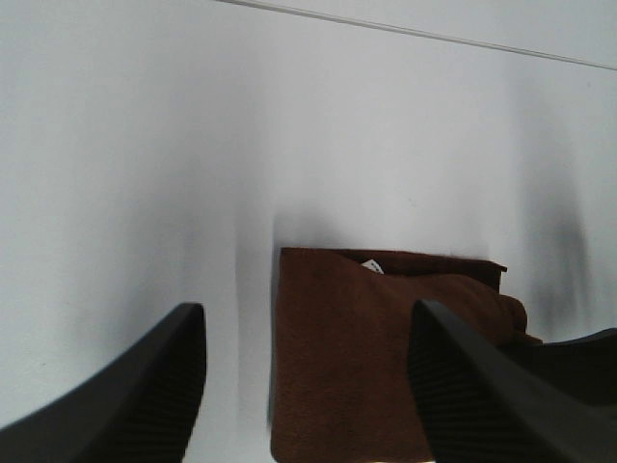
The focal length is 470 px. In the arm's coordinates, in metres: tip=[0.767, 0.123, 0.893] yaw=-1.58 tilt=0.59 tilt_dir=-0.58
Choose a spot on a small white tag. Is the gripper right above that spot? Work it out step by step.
Small white tag: pixel (369, 264)
Going straight down, the gripper lands at: (202, 297)
Offset right in the image ≈ 0.101 m
Offset up in the image ≈ 0.020 m
Image right, in the arm's axes = (cos(yaw), sin(yaw)) = (cos(-1.58), sin(-1.58)) = (-0.009, -1.000)
Image up, in the arm's axes = (-sin(yaw), cos(yaw)) = (1.000, -0.009)
Move = offset right × image right + offset up × image up = 0.101 × (-0.009, -1.000) + 0.020 × (1.000, -0.009) = (0.019, -0.101) m
Target = tip + move = (0.767, 0.123) + (0.019, -0.101) = (0.786, 0.022) m
Distance to move = √(0.019² + (-0.101)²) = 0.103 m
Lined up (within 0.02 m)? 0.103 ≥ 0.02, so no
